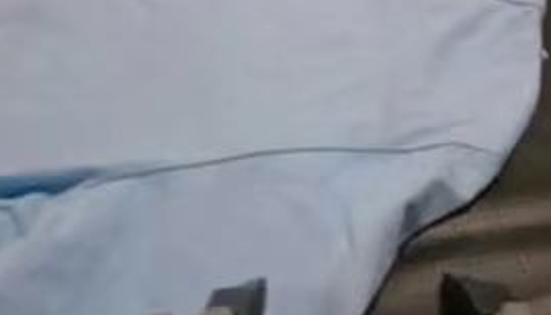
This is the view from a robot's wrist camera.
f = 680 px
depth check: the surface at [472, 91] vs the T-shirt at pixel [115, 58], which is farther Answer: The T-shirt at pixel [115, 58], I'd say.
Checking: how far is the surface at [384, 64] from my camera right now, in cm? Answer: The surface at [384, 64] sits about 33.5 centimeters away.
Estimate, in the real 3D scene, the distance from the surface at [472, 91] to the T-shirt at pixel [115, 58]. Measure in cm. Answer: 18.8 centimeters
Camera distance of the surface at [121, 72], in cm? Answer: It's roughly 35.8 centimeters from the lens.
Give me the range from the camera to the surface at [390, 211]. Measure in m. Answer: I'd estimate 0.256 meters.
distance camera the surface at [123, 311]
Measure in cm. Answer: 25.1 centimeters, roughly.
